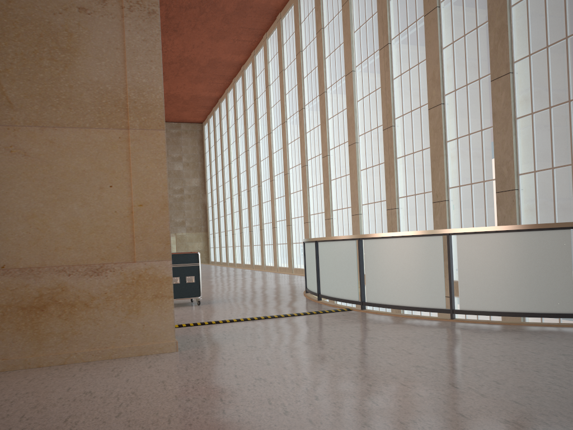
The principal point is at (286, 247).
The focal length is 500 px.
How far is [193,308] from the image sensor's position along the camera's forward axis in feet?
44.1

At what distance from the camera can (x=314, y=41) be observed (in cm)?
2864

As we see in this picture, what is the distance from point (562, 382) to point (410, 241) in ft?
17.0

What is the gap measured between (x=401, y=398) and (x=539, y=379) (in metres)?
1.68

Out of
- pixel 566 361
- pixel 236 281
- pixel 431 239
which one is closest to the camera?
pixel 566 361

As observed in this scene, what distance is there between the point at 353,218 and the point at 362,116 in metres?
4.94

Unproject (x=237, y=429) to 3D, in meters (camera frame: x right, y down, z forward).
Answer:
(-0.43, 1.61, 4.39)

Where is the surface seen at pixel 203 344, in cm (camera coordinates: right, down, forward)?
(-139, 164, 835)

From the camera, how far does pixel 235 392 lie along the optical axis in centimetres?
551

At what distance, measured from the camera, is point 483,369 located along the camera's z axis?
5.97 metres

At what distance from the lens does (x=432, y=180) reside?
61.0ft

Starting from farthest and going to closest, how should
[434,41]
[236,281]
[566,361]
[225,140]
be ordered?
[225,140] > [236,281] > [434,41] > [566,361]

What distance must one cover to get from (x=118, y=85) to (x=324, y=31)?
876 inches

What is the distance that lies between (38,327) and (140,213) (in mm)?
2224

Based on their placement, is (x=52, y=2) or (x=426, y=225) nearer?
(x=52, y=2)

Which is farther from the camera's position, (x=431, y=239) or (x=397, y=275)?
(x=397, y=275)

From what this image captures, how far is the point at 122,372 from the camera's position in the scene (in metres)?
6.70

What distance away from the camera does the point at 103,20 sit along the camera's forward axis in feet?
24.9

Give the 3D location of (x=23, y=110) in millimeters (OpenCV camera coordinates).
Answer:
(-3841, -1996, 7224)

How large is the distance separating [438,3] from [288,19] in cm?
1670

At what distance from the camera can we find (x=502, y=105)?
15.2 metres

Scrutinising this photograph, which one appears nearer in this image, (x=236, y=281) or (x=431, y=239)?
(x=431, y=239)

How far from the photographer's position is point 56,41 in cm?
738
